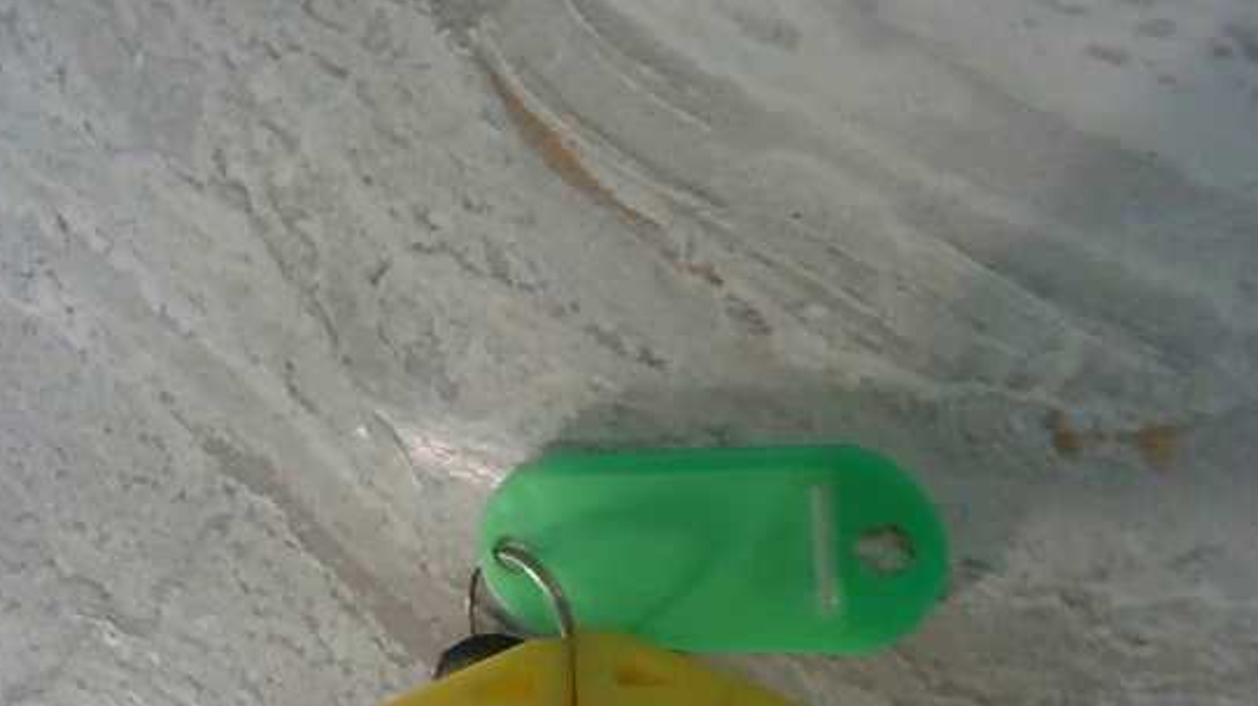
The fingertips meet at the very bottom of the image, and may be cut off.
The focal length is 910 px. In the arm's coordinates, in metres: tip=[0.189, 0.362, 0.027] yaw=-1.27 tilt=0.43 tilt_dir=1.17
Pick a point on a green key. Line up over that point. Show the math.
Green key: at (714, 546)
Where the gripper would land: (605, 632)
Offset right in the image ~ 0.012 m
Offset up in the image ~ 0.013 m
Image right, in the arm's axes = (cos(yaw), sin(yaw)) = (cos(-1.27), sin(-1.27)) = (0.296, -0.955)
Image up, in the arm's axes = (-sin(yaw), cos(yaw)) = (0.955, 0.296)
Move = offset right * image right + offset up * image up = 0.012 * (0.296, -0.955) + 0.013 * (0.955, 0.296) = (0.016, -0.008) m
Target = tip + move = (0.189, 0.362) + (0.016, -0.008) = (0.205, 0.354) m
Distance to move = sqrt(0.016**2 + (-0.008)**2) = 0.018 m
Lined up before moving (within 0.02 m)? 0.018 < 0.02, so yes
